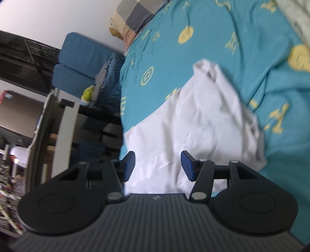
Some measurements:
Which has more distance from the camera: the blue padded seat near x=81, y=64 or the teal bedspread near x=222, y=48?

blue padded seat

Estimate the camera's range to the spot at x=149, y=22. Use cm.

68.1

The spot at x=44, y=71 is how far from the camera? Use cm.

131.2

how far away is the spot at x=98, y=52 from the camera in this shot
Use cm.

116.0

